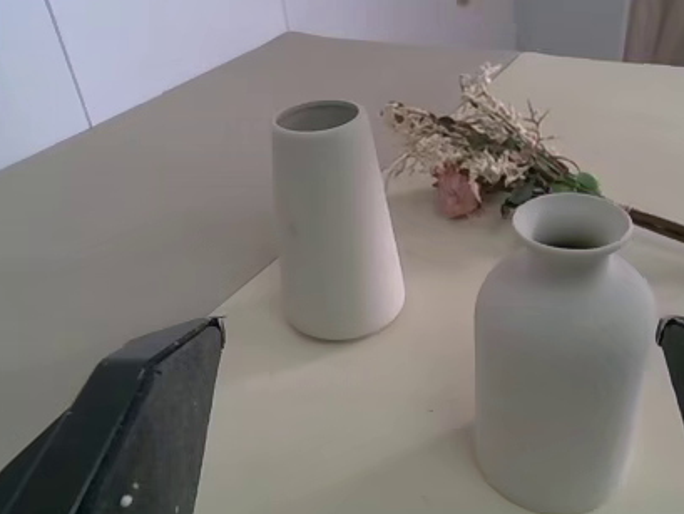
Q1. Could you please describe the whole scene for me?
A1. Two empty-looking, pale matte vases stand on a light-coloured surface, one tapering towards the top and the other with rounded shoulders and a flared rim. Behind them lies a bunch of flowers with small cream blossoms, a pink bloom and some green leaves. Dark gripper fingers are visible at the left and right edges of the picture.

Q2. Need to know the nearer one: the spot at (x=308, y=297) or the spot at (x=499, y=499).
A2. the spot at (x=499, y=499)

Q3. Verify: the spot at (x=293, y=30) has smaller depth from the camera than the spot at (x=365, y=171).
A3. no

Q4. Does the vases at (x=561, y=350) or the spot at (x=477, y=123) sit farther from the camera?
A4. the spot at (x=477, y=123)

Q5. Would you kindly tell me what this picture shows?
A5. It shows two pale vases standing on a light surface with a bunch of flowers lying behind them, seen from between the dark fingers of a gripper.

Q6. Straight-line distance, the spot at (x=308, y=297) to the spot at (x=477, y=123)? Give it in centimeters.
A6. 23.0 centimetres

